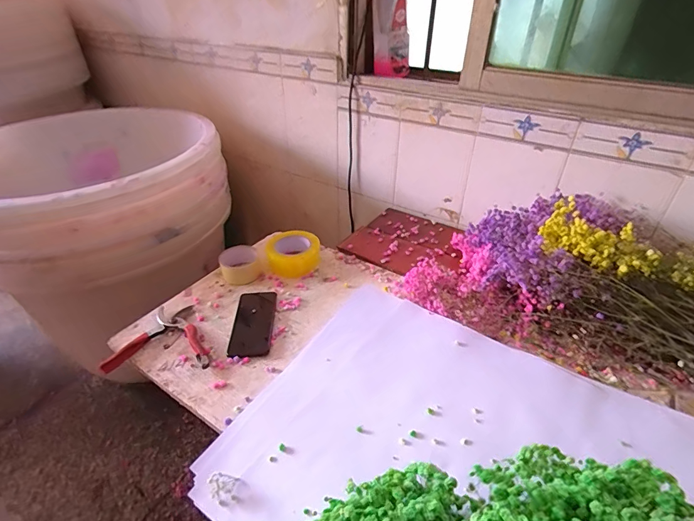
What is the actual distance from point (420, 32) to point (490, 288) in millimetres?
870

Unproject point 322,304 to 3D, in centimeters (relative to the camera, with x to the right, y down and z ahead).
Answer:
(-5.0, 9.2, 79.9)

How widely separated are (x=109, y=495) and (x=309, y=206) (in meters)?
1.049

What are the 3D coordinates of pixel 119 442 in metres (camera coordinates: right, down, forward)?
(-0.725, 0.581, 1.222)

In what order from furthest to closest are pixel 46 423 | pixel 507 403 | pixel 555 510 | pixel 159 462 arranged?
pixel 46 423, pixel 159 462, pixel 507 403, pixel 555 510

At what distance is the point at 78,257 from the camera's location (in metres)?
0.887

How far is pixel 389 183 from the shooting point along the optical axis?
112.4 cm

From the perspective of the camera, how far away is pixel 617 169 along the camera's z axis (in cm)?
77.7

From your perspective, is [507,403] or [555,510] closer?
[555,510]

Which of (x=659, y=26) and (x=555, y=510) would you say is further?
(x=659, y=26)

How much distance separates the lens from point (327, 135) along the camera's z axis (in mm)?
1173

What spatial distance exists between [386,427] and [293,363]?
0.191 m

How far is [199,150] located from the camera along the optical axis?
3.440 ft

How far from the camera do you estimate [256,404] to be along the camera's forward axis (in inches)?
23.42

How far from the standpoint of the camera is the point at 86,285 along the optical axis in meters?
0.951

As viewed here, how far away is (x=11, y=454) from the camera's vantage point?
1181 millimetres

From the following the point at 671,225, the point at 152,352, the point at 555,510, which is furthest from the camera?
the point at 671,225

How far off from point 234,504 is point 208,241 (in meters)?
0.807

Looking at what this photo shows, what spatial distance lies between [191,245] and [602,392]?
99.0 cm

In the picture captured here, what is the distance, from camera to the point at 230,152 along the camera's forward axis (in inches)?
53.50

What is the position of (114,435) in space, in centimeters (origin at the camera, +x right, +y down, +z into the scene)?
(-75.1, 56.5, 123.8)

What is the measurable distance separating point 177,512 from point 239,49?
135.8cm

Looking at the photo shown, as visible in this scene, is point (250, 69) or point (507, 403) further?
point (250, 69)
